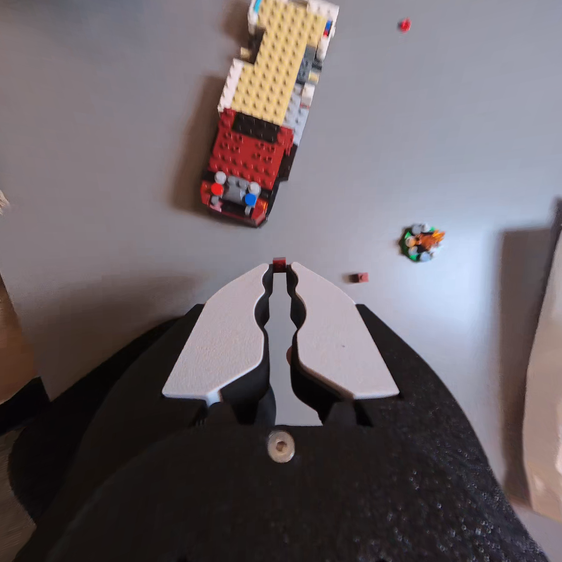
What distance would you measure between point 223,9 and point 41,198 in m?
0.213

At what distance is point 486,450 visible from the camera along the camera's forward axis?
0.200 meters

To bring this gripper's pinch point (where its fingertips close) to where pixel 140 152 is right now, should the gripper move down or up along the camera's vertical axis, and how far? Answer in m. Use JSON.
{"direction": "up", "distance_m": 0.095}

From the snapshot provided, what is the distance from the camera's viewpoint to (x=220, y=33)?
0.640 feet

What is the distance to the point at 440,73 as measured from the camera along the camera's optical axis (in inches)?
8.08

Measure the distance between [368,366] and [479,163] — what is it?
0.237 m

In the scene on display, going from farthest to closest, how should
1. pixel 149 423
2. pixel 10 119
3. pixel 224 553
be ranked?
pixel 10 119, pixel 149 423, pixel 224 553

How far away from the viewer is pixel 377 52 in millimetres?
203

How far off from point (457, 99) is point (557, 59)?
103mm

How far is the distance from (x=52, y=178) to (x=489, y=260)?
365 mm

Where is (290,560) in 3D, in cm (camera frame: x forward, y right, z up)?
(3.6, 0.1, -4.3)

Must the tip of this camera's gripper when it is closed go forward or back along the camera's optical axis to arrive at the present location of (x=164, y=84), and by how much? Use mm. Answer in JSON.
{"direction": "forward", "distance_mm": 47}

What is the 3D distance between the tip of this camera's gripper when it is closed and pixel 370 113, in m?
0.165

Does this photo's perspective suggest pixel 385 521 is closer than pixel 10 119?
Yes

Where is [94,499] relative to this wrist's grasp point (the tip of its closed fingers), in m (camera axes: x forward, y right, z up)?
(-0.102, -0.033, -0.048)

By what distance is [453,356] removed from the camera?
0.200 meters

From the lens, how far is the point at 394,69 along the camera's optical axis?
0.666 feet

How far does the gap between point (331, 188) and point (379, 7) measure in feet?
0.539

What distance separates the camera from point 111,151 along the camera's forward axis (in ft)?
0.616

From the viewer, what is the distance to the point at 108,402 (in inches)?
2.41

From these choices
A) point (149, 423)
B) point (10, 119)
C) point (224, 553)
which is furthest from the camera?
point (10, 119)

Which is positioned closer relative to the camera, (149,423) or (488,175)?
(149,423)

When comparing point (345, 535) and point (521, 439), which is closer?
point (345, 535)

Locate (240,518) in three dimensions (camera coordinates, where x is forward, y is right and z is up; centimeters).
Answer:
(4.0, -0.7, -4.1)

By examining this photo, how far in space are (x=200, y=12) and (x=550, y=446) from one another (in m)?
0.440

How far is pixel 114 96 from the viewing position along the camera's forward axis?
189mm

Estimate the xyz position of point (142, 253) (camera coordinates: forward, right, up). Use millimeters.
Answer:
(188, -110, 22)
